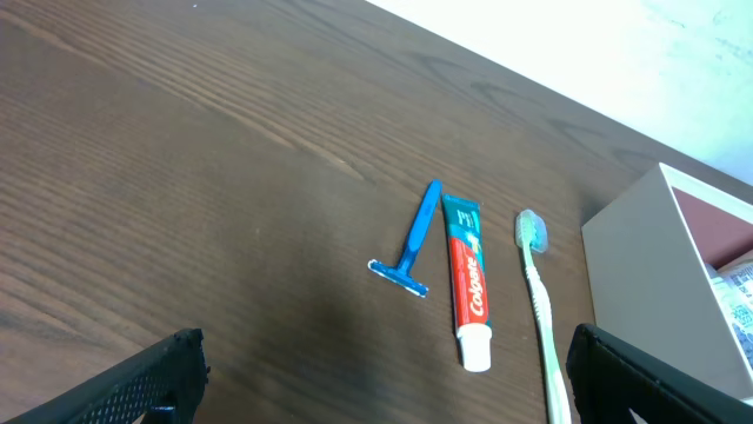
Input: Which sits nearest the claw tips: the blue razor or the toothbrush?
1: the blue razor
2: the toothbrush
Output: 1
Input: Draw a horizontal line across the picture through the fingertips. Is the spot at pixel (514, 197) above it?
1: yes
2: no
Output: 1
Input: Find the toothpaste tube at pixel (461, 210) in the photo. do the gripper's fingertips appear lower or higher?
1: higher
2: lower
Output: 2
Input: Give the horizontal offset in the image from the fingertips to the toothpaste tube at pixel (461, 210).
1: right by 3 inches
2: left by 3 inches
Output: 1
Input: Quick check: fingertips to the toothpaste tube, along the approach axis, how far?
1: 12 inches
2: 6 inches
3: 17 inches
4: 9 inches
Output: 4
